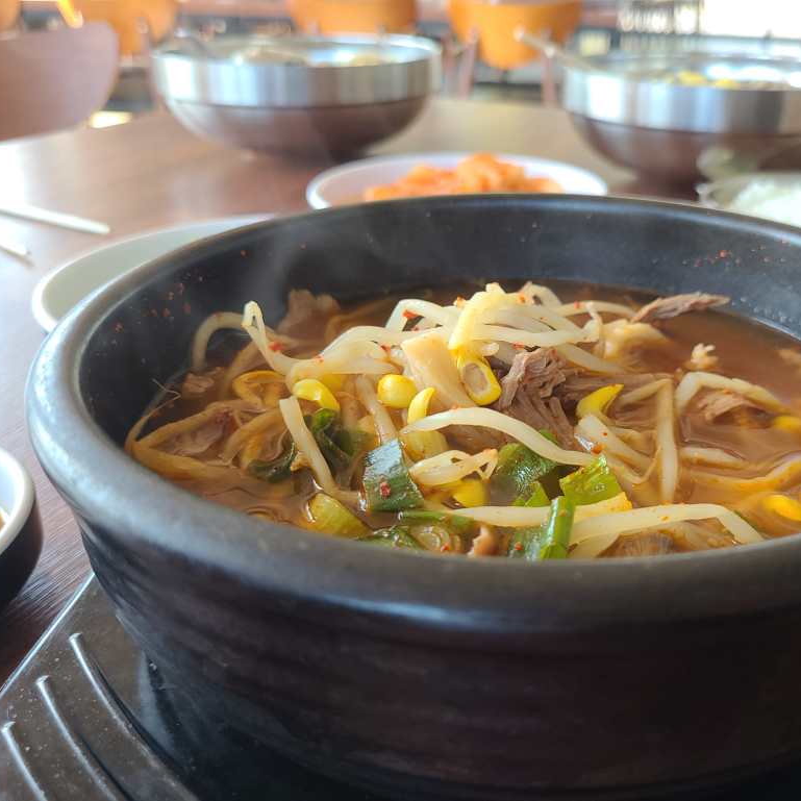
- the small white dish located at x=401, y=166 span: 0.140 meters
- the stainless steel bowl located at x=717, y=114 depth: 0.507 meters
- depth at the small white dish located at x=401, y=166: 0.554 meters
